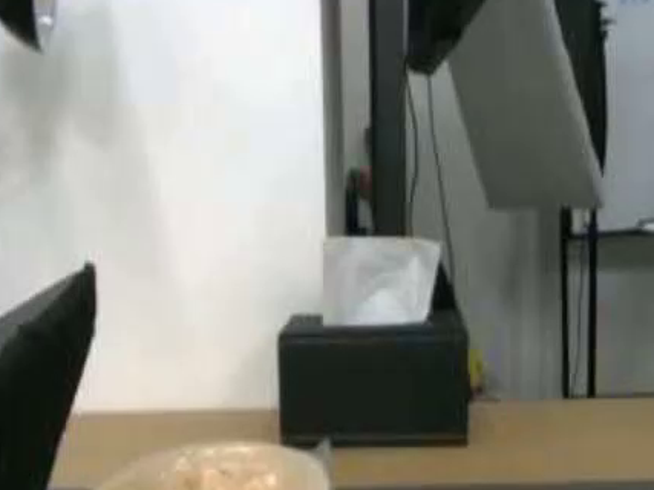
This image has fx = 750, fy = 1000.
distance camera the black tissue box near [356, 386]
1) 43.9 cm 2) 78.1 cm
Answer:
2)
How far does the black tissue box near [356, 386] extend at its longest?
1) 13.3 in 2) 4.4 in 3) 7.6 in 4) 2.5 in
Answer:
3)
